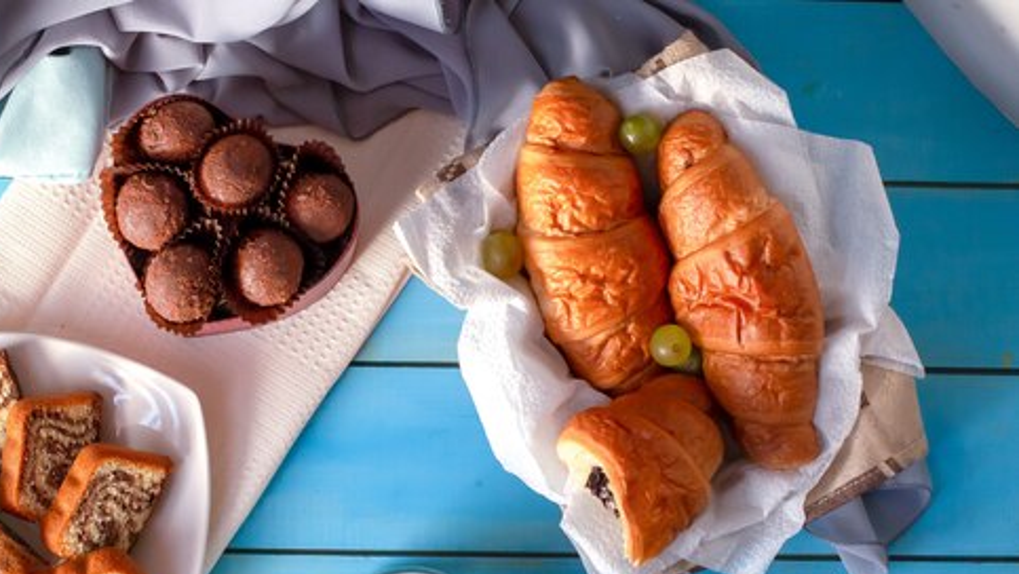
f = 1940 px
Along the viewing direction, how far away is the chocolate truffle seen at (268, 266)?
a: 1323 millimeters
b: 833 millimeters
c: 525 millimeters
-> b: 833 millimeters
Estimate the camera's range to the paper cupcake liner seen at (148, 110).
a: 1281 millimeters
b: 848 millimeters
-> b: 848 millimeters
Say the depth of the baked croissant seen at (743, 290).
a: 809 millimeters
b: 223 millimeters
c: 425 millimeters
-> a: 809 millimeters
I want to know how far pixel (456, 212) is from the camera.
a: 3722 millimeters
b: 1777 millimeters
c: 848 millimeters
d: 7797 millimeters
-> c: 848 millimeters
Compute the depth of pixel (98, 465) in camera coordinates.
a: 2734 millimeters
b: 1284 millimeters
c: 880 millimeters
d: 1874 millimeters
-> c: 880 millimeters
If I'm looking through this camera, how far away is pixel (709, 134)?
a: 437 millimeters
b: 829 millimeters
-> b: 829 millimeters
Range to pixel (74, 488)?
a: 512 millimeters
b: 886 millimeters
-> b: 886 millimeters
